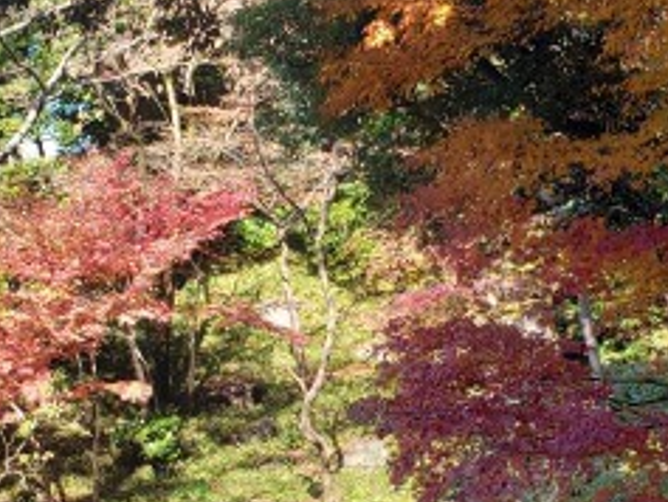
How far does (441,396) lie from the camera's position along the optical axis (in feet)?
19.2

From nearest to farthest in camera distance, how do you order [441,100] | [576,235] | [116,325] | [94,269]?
[576,235] → [441,100] → [94,269] → [116,325]

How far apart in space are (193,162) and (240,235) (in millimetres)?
3462

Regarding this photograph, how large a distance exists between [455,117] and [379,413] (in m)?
2.11

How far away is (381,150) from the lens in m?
9.53

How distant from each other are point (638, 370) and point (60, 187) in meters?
8.96

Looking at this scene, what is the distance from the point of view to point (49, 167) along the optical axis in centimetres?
1902

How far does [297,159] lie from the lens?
54.8ft

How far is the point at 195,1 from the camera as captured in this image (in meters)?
8.22

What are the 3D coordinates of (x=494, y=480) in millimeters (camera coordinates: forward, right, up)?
(5537, 771, -1109)

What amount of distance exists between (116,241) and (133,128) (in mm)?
4591

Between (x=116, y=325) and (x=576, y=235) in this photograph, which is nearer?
(x=576, y=235)

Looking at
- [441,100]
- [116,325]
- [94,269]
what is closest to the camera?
[441,100]

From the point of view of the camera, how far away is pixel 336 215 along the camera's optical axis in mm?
20152

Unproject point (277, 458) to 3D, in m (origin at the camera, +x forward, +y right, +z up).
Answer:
(16.89, -0.84, -3.07)

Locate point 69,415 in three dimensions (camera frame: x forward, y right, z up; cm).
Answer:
(1641, -384, -238)

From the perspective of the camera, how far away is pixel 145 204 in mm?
15261

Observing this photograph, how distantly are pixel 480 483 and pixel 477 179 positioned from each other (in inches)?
61.9

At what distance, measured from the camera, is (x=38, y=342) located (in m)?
14.2

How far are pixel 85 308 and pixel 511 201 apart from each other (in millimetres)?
8829

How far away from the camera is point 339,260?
66.4ft

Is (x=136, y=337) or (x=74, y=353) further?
(x=136, y=337)

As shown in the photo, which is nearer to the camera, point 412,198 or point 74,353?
point 412,198
